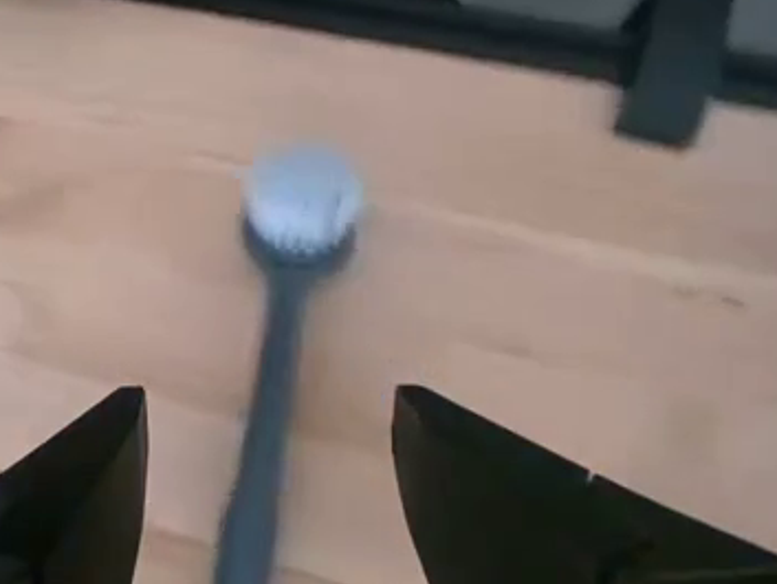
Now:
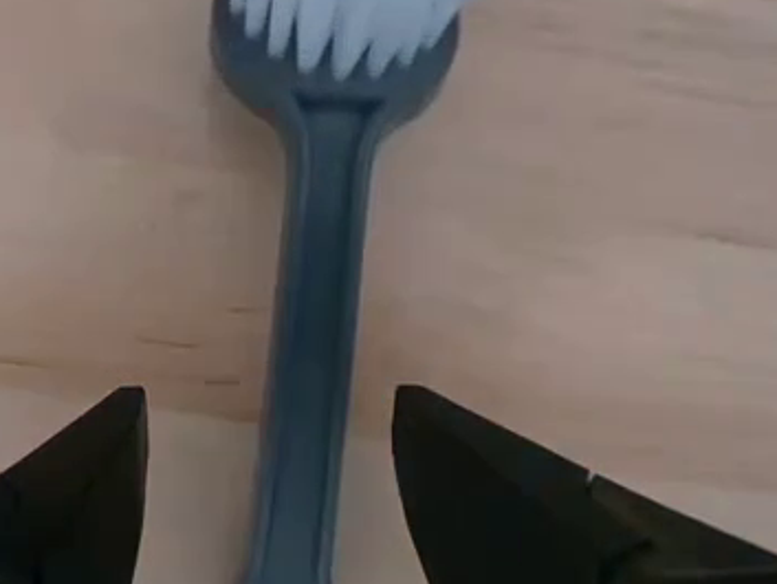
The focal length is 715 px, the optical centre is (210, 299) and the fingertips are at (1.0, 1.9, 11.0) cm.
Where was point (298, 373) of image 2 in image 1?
[266, 390]
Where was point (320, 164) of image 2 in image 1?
[282, 291]
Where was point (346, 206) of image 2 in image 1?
[292, 313]
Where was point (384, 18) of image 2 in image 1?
[306, 226]
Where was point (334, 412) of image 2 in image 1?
[289, 410]
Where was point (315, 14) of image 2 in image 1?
[277, 222]
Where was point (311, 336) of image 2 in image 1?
[282, 369]
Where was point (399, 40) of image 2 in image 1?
[314, 236]
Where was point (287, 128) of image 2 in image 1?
[269, 274]
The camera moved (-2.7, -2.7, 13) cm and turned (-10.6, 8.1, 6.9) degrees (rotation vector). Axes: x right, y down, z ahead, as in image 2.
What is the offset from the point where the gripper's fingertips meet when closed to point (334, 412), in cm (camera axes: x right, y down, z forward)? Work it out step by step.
In image 1: (289, 410)
Lens distortion: small
With the camera's turn undone = (289, 410) rotated by (10.6, -8.1, -6.9) degrees = (192, 273)
Parallax in x = 192 - 334 = -142 px
Pixels from centre = 192 - 210 = -18 px
Depth = (focal length * move right - pixels from centre * move ahead) / parallax = (715 * (-2.7) - (-18) * 13) / (-142) = (-1930.5 - (-234)) / (-142) = -1696.5 / (-142) = 11.9 cm
Right of the camera = (x - centre x) * depth / focal length = (334 - 210) * 11.9 / 715 = 2.1 cm
Down from the camera = (y - centre y) * depth / focal length = (412 - 299) * 11.9 / 715 = 1.9 cm
From the fingertips = (right, down, depth) - fingertips = (2.1, 1.9, 11.9) - (1.0, 1.9, 11.0) = (1.1, 0.0, 0.9) cm
Between the fingers? maybe
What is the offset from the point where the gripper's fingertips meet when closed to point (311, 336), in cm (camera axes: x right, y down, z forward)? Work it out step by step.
In image 1: (282, 369)
Lens distortion: small
With the camera's turn undone = (282, 369) rotated by (10.6, -8.1, -6.9) degrees = (180, 233)
Parallax in x = 180 - 311 = -131 px
Pixels from centre = 180 - 210 = -30 px
Depth = (focal length * move right - pixels from centre * move ahead) / parallax = (715 * (-2.7) - (-30) * 13) / (-131) = (-1930.5 - (-390)) / (-131) = -1540.5 / (-131) = 11.8 cm
Right of the camera = (x - centre x) * depth / focal length = (311 - 210) * 11.8 / 715 = 1.7 cm
Down from the camera = (y - centre y) * depth / focal length = (336 - 299) * 11.8 / 715 = 0.6 cm
From the fingertips = (right, down, depth) - fingertips = (1.7, 0.6, 11.8) - (1.0, 1.9, 11.0) = (0.7, -1.3, 0.8) cm
Between the fingers? maybe
